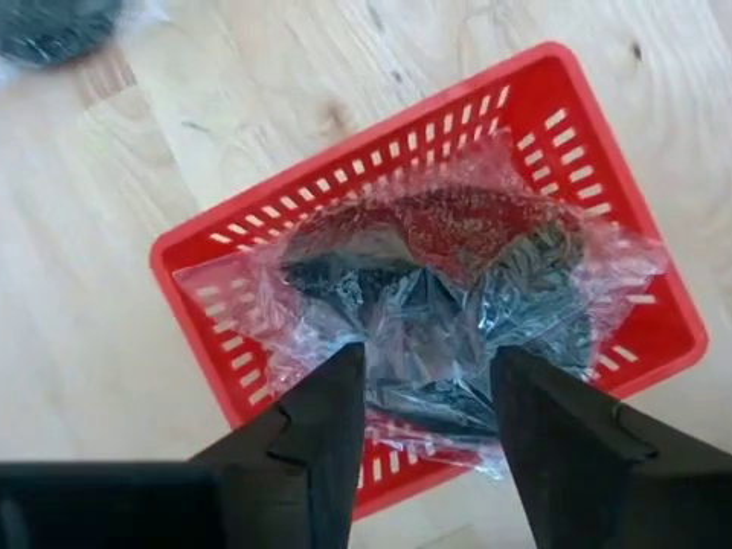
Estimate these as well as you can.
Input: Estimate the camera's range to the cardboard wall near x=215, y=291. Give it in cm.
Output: I can't see the cardboard wall here.
Input: hey which is further back, the point at x=388, y=273 or the point at x=249, y=410
Output: the point at x=249, y=410
Input: Is there a red plastic basket in this image?
Output: yes
